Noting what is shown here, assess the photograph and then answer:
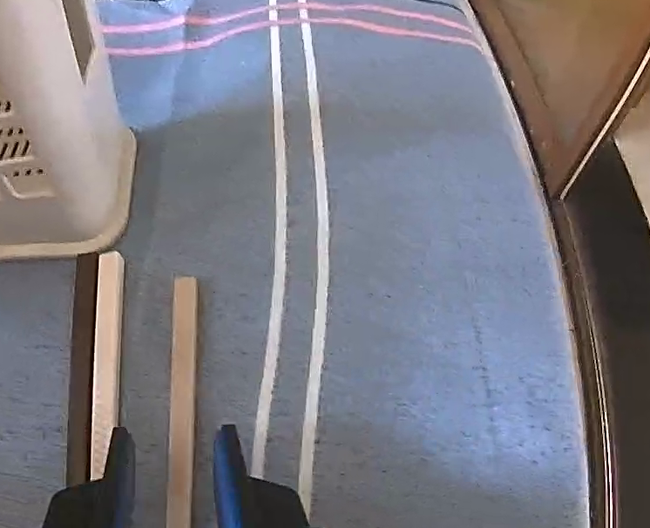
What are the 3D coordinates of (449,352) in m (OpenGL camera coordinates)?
(0.038, -0.026, -0.159)

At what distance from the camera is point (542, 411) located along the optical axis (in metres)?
0.150

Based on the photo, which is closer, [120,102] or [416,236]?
[416,236]

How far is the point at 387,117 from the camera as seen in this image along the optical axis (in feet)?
0.664

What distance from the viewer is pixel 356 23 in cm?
22.9

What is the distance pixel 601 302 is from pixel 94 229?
0.772m

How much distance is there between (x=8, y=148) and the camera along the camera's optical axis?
0.419 feet

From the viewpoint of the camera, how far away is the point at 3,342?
149 millimetres

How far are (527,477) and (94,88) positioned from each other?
17.3 centimetres

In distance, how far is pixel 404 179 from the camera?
0.620 ft

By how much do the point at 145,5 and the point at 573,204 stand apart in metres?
0.786

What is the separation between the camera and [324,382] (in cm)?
15.4

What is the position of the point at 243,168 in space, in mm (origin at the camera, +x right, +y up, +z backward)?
(-28, 34, -188)

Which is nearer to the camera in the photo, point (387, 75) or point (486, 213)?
point (486, 213)

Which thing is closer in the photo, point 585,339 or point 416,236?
point 416,236

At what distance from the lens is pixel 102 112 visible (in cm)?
15.7

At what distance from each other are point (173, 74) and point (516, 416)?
0.606ft

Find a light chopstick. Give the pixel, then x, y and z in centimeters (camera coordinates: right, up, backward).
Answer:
(180, 404), at (-4.0, -4.0, -14.4)
